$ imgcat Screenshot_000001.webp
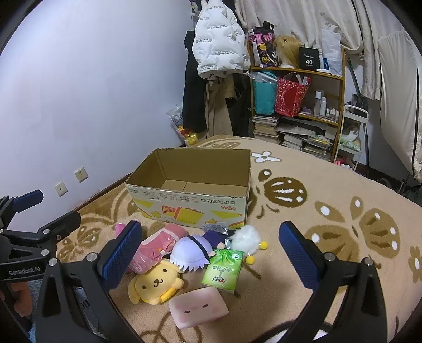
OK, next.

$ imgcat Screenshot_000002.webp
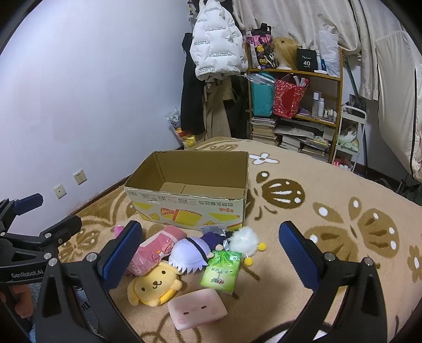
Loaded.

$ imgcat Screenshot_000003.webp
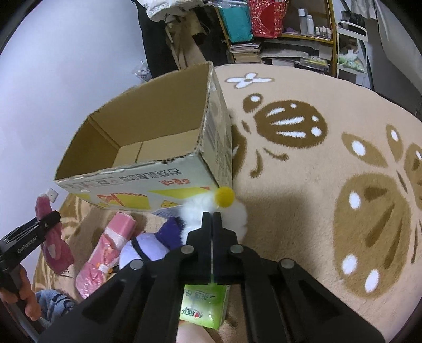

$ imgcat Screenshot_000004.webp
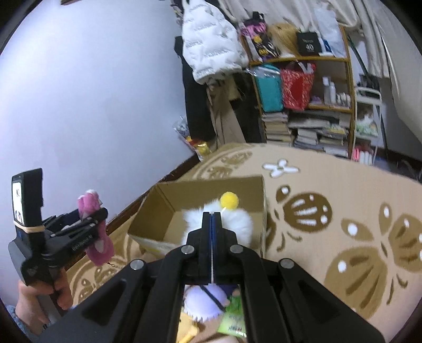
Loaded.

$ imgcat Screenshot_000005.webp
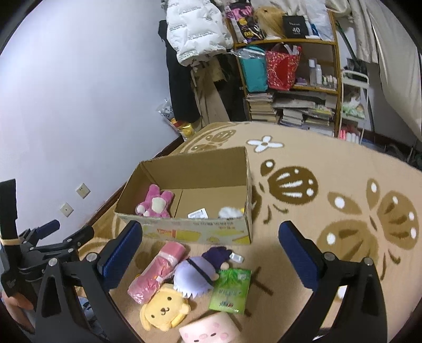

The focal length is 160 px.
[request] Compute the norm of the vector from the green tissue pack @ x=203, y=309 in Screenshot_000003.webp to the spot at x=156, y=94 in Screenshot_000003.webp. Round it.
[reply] Around 0.26 meters
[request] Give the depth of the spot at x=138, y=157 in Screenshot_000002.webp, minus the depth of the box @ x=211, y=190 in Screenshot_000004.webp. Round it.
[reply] 0.91 meters
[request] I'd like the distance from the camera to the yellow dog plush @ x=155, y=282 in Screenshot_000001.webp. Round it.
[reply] Around 0.20 meters
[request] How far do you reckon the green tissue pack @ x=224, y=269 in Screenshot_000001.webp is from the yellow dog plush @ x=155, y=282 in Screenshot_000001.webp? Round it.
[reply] Around 0.11 meters
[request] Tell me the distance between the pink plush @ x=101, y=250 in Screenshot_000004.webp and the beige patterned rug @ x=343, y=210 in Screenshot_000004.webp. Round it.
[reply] Around 0.46 meters
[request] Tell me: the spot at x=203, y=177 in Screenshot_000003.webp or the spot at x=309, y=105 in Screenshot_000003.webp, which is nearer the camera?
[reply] The spot at x=203, y=177 in Screenshot_000003.webp
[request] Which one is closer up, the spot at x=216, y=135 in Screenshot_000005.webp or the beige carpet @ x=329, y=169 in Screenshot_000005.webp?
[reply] The beige carpet @ x=329, y=169 in Screenshot_000005.webp
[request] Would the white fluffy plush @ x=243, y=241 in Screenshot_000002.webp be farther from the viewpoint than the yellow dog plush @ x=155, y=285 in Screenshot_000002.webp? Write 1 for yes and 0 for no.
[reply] 1
